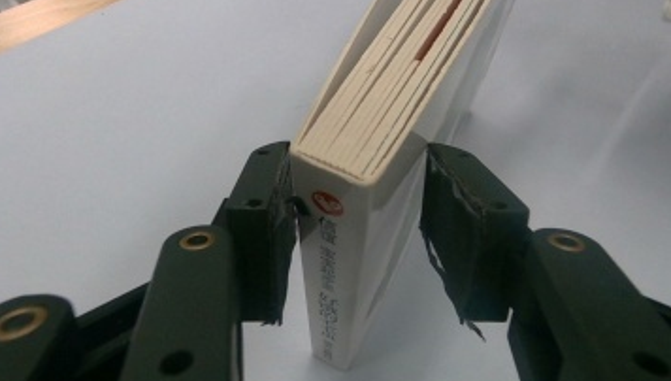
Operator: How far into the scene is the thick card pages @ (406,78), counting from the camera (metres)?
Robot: 0.099
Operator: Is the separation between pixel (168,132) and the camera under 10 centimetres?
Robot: No.
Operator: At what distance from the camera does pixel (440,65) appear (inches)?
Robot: 4.0
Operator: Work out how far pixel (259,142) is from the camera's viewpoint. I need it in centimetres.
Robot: 24.3
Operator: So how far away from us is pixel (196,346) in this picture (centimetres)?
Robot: 5.4
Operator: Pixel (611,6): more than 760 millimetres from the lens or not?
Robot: No.
